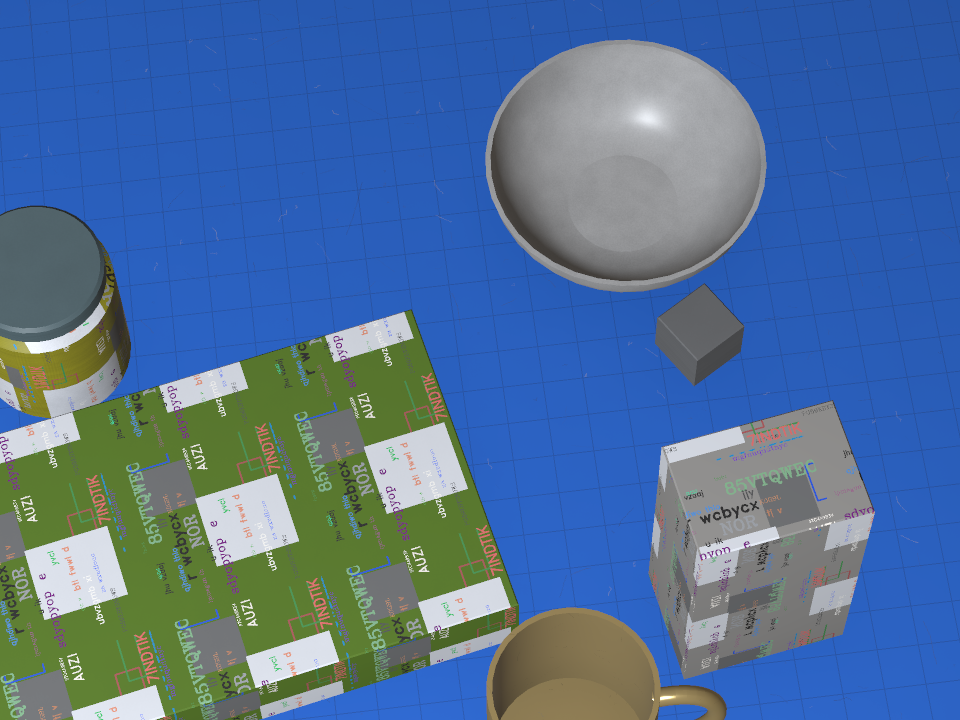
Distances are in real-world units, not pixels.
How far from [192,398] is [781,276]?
1.148ft

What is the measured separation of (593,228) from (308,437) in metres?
0.226

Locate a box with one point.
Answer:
[758, 538]

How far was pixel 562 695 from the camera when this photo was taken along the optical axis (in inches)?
68.09

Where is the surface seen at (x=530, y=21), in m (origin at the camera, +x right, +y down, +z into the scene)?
(0.030, -0.203, 1.917)

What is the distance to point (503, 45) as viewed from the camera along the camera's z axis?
191.0cm

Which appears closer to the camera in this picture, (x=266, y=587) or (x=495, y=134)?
(x=266, y=587)

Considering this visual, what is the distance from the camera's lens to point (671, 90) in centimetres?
186.2

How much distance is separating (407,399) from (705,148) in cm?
24.8

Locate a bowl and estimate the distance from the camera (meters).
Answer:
(625, 165), 1.870 meters

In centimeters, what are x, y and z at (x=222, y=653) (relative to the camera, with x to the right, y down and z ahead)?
(-13.6, 15.5, 169.2)

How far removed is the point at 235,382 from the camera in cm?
176.0

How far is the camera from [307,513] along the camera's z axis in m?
1.726

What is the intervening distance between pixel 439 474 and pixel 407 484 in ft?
0.060

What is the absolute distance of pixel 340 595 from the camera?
170.5 centimetres

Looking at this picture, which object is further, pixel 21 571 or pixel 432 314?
pixel 432 314

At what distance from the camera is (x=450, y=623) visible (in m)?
1.698

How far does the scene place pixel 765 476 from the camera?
62.91 inches

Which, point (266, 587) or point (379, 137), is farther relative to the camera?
point (379, 137)
